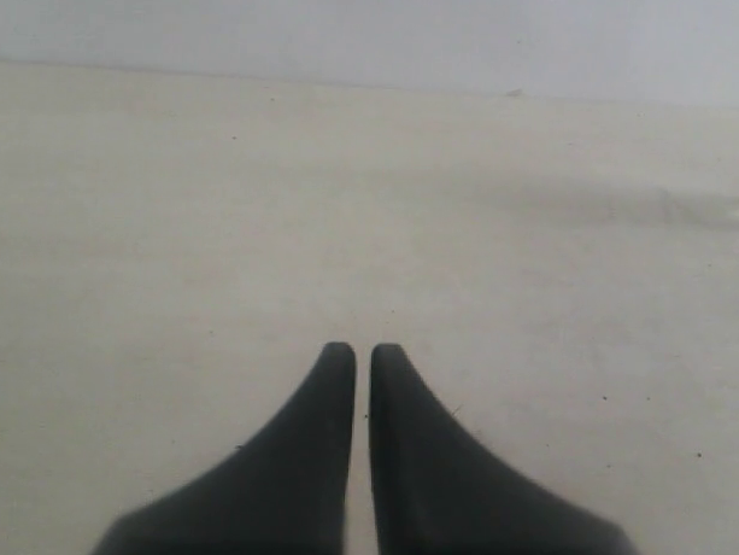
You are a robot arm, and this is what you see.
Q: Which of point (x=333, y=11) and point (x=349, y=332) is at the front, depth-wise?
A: point (x=349, y=332)
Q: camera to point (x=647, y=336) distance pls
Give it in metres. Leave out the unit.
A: 0.393
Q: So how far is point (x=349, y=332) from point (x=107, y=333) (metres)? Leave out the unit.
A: 0.134
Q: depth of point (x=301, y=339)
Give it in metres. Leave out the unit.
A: 0.349
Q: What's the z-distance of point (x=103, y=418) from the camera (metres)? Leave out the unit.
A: 0.292
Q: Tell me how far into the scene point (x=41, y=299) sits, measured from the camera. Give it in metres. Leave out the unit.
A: 0.345
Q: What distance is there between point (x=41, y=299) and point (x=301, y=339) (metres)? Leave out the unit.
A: 0.150
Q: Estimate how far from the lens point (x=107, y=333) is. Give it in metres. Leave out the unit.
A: 0.332
